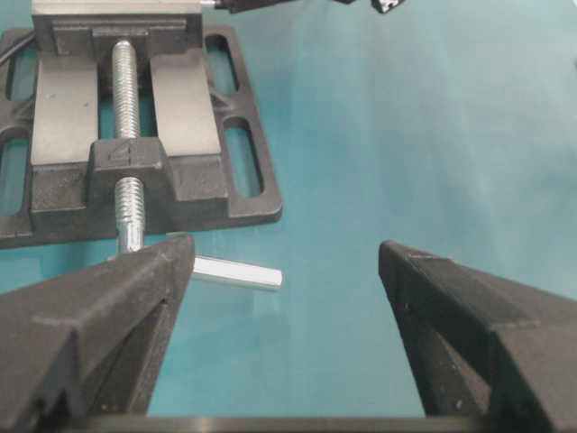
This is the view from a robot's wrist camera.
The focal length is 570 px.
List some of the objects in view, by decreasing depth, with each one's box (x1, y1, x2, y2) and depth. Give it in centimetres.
1. silver metal bar: [151, 49, 221, 157], 34.4 cm
2. silver metal bar: [31, 53, 98, 165], 33.2 cm
3. silver metal bar: [112, 41, 145, 253], 27.7 cm
4. silver metal bar: [194, 256, 283, 291], 26.9 cm

